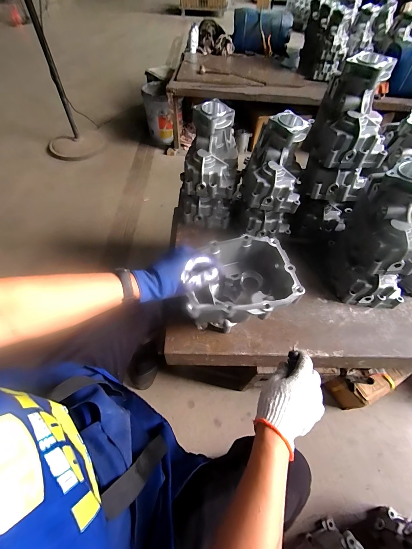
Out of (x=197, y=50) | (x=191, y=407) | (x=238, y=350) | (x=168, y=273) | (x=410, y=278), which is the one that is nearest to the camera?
(x=168, y=273)

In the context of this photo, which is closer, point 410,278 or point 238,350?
point 238,350

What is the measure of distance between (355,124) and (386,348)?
1.877 ft

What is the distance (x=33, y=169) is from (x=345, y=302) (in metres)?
2.103

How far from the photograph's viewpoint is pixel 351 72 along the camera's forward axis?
59.7cm

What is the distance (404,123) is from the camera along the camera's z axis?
0.714 metres

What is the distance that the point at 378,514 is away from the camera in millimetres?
720

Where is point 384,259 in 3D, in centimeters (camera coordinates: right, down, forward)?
(42.3, -3.5, 58.5)

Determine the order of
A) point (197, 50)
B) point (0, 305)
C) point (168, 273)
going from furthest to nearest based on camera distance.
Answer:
1. point (197, 50)
2. point (168, 273)
3. point (0, 305)

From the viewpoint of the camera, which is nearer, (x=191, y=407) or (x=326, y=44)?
(x=191, y=407)

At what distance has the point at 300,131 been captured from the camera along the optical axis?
0.648 meters

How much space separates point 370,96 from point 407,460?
110.8 centimetres

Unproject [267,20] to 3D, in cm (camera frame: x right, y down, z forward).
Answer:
(48.3, -199.6, 193.2)

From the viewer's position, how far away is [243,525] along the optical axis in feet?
0.889

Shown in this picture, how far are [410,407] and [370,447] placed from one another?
20.8 cm

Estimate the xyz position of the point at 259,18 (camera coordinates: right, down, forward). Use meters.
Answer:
(0.411, -1.957, 1.885)

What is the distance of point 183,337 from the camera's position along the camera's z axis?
0.618 meters

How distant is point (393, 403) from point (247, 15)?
8.894 feet

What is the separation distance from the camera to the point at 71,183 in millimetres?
1700

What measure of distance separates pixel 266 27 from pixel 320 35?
49.5 centimetres

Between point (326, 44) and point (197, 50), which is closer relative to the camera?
point (326, 44)

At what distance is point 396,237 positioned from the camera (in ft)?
1.842

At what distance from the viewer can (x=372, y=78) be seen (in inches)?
23.00
